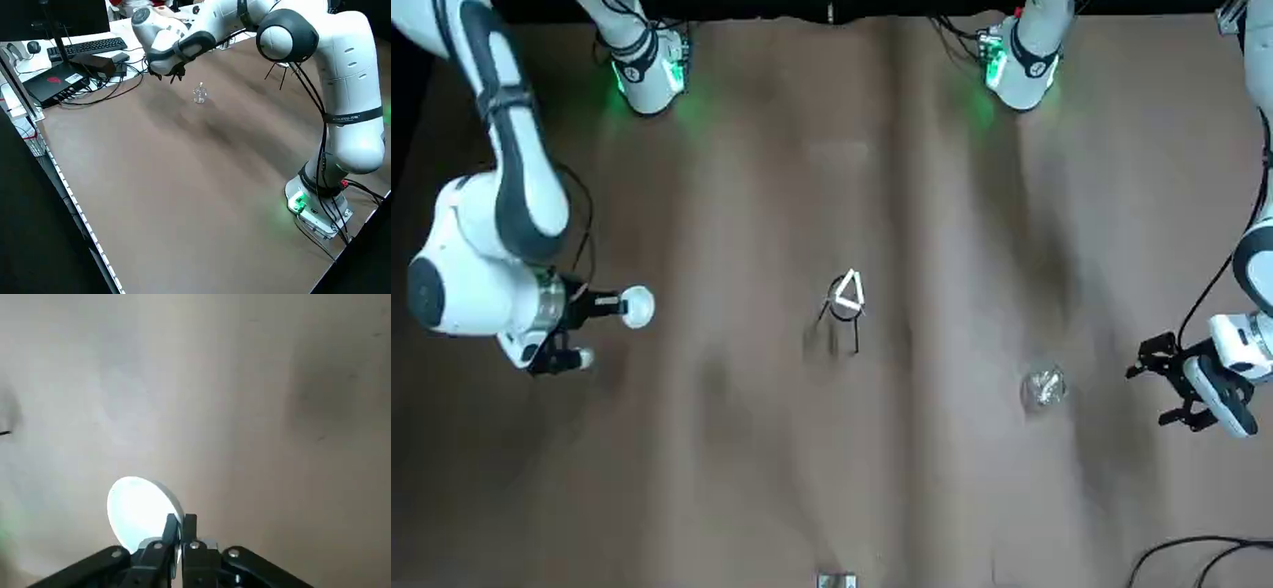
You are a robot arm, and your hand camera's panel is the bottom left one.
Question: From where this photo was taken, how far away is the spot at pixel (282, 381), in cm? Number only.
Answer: 26

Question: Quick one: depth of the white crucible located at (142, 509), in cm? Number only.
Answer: 17

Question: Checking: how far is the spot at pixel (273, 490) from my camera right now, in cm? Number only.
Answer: 32

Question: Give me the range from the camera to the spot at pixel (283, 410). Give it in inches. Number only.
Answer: 11

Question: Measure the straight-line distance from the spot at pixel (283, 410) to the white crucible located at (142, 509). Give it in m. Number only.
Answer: 0.19

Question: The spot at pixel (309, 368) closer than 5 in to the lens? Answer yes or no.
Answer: No

